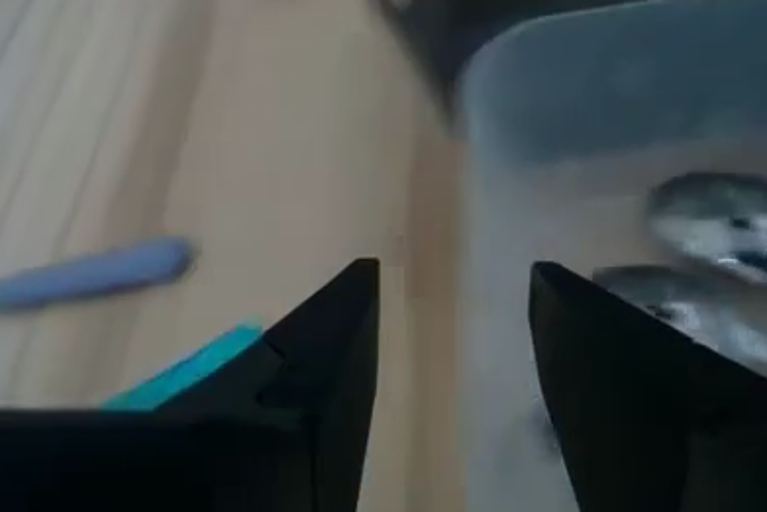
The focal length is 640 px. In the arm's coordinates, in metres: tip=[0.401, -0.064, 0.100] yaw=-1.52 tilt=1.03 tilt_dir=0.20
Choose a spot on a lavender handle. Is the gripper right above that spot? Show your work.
Lavender handle: at (144, 265)
Going straight down, the gripper lands at: (529, 454)
Error right in the picture ≈ -0.144 m
Error up in the picture ≈ 0.079 m
Picture right, in the arm's axes = (cos(yaw), sin(yaw)) = (cos(-1.52), sin(-1.52)) = (0.051, -0.999)
Picture up, in the arm's axes = (-sin(yaw), cos(yaw)) = (0.999, 0.051)
Move = error right · picture right + error up · picture up = -0.144 · (0.051, -0.999) + 0.079 · (0.999, 0.051) = (0.072, 0.148) m
New position = tip + move = (0.401, -0.064) + (0.072, 0.148) = (0.473, 0.084) m
Length of the move = √(0.072² + 0.148²) = 0.165 m
Lined up (within 0.02 m)? 0.165 ≥ 0.02, so no
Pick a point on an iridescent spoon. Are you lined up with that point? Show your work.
Iridescent spoon: at (732, 218)
Going straight down, the gripper lands at: (529, 454)
Error right in the picture ≈ 0.073 m
Error up in the picture ≈ 0.063 m
Picture right, in the arm's axes = (cos(yaw), sin(yaw)) = (cos(-1.52), sin(-1.52)) = (0.051, -0.999)
Picture up, in the arm's axes = (-sin(yaw), cos(yaw)) = (0.999, 0.051)
Move = error right · picture right + error up · picture up = 0.073 · (0.051, -0.999) + 0.063 · (0.999, 0.051) = (0.067, -0.070) m
New position = tip + move = (0.401, -0.064) + (0.067, -0.070) = (0.468, -0.134) m
Length of the move = √(0.067² + (-0.070)²) = 0.097 m
Lined up (within 0.02 m)? 0.097 ≥ 0.02, so no
